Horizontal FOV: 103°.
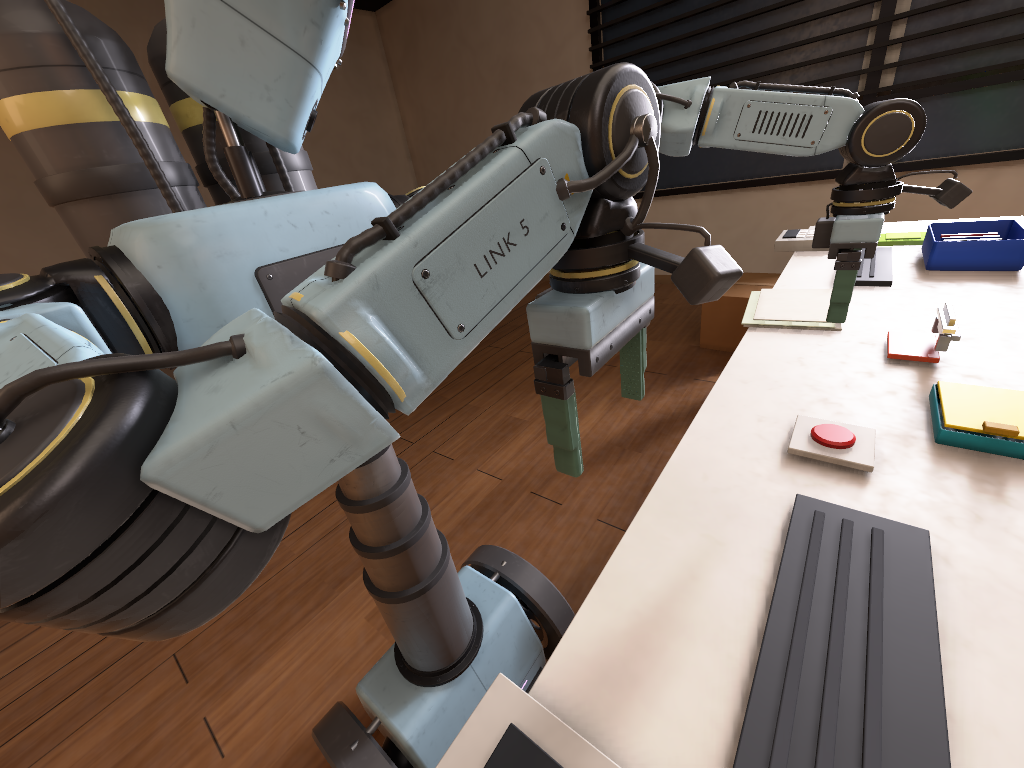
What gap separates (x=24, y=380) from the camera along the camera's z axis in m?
0.134

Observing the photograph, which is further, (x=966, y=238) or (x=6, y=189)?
(x=6, y=189)

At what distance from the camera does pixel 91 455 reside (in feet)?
0.413

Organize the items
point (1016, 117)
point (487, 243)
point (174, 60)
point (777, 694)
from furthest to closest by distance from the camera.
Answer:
point (1016, 117)
point (777, 694)
point (174, 60)
point (487, 243)

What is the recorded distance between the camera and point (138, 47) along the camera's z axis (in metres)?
3.163

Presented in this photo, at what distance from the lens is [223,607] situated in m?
0.170

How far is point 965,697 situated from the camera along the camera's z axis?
381 mm

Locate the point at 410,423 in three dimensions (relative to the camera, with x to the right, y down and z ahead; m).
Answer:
(-0.611, 0.238, 2.437)

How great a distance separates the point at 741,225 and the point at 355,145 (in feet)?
13.559

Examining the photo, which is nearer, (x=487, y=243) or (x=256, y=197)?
(x=487, y=243)

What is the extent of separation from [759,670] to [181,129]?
92.6cm

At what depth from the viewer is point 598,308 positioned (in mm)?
256

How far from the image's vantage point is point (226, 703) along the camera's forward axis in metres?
1.200

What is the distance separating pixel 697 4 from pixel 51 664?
16.144 feet

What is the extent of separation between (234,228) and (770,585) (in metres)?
0.716

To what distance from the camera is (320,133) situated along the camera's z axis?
4.299 m

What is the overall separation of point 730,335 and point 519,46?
334.6 centimetres

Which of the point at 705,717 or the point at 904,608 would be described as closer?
the point at 705,717

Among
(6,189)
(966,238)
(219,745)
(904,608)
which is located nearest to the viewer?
(904,608)

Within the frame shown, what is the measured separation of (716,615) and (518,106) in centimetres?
466.5

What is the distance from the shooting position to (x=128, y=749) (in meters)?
1.136

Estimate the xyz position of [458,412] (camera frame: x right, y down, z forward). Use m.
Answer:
(-0.324, 0.173, 2.457)

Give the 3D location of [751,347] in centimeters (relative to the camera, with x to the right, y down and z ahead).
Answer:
(61.3, -9.3, 103.7)
